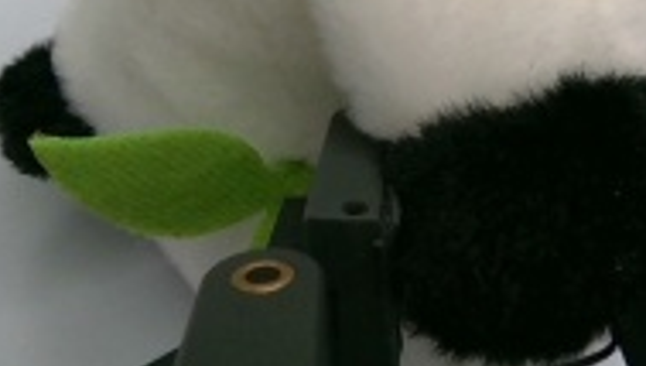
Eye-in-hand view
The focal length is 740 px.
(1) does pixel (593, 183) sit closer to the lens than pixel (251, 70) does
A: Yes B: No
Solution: A
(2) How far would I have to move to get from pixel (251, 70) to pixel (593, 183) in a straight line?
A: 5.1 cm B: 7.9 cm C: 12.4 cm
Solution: A
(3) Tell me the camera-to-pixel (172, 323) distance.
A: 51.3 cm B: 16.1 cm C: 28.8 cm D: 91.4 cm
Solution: B
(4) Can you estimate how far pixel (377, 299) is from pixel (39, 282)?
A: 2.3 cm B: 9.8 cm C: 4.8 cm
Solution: B
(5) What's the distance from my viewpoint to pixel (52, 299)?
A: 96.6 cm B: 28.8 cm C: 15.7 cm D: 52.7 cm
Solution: C
